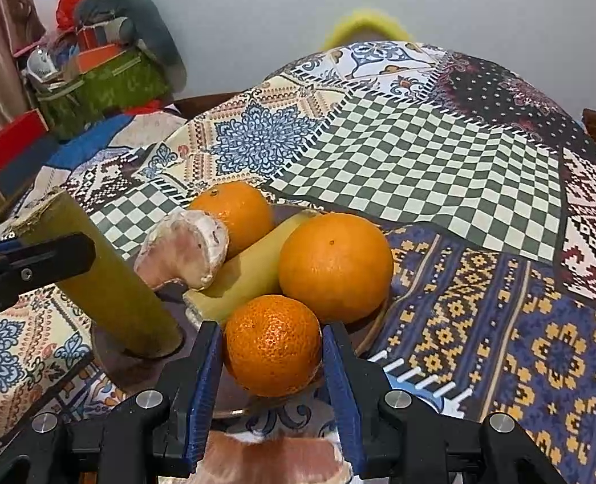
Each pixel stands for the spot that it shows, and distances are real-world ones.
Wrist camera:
Going straight from the point at (233, 155) to the point at (206, 75) covers 135.5 cm.
From where the picture was taken, the point at (206, 75) is about 150.1 cm away.
The point at (466, 27) is at a depth of 98.1 cm.
